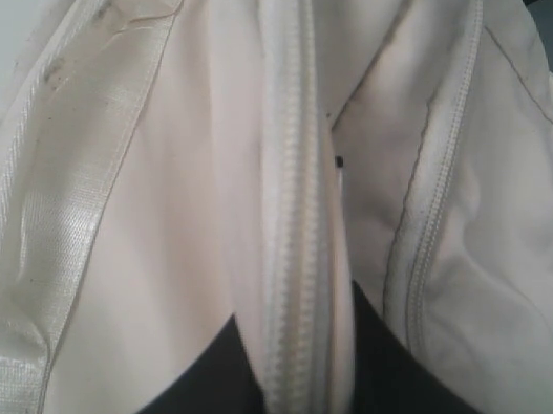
I'd like the distance from the camera to the shiny strap at (56, 215). -> 19.3 cm
Give me the difference in range between the point at (97, 39) and the zipper at (299, 215), the first being farther. -> 12.3 cm
Depth estimate for the point at (549, 36), please. -> 112.0 cm
depth check: the point at (42, 225) vs the point at (515, 277), which is farther -> the point at (515, 277)
Not the pixel distance, the real one: how far is the shiny strap at (56, 215) from the zipper at (299, 215)? -> 13.2 cm
